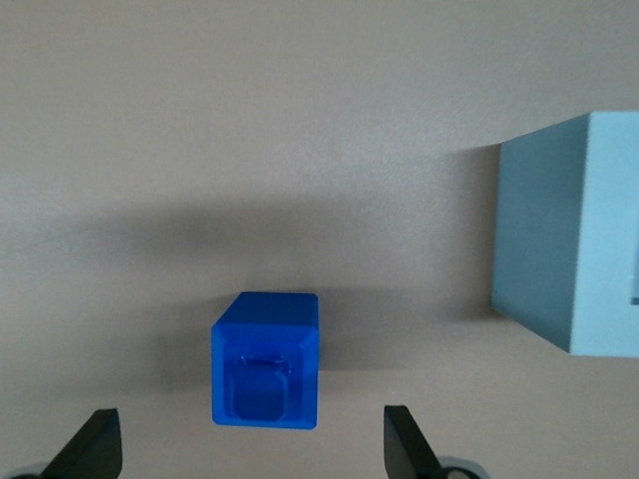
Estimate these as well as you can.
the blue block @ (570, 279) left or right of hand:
Right.
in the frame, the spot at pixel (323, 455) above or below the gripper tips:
Below.
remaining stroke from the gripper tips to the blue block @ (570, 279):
19 mm.
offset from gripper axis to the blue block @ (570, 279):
119 mm right; 40 mm up.
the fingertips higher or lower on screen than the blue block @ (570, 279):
Lower.
